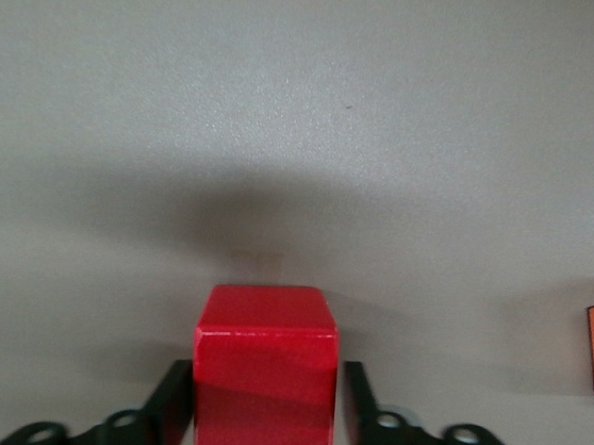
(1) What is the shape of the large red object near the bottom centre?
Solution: It is a box-like block with flat faces.
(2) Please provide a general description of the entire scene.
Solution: A red block is positioned between two black gripper fingers at the bottom of the view, in front of a plain, light grey surface. Soft shadows fall across the surface, and a sliver of a reddish-orange object is visible at the right edge.
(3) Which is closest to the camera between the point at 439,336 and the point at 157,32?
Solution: point at 157,32
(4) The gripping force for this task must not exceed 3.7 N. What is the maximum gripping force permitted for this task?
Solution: 3.7 N
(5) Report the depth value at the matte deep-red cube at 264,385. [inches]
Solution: 5.7
